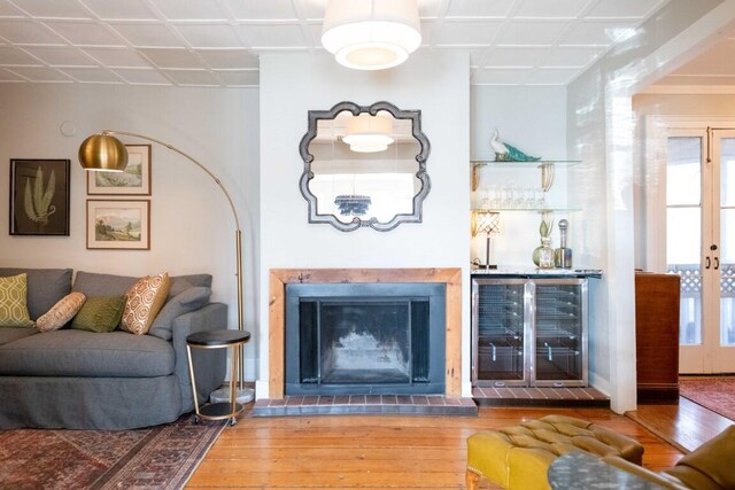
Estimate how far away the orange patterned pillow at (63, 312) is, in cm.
355.1
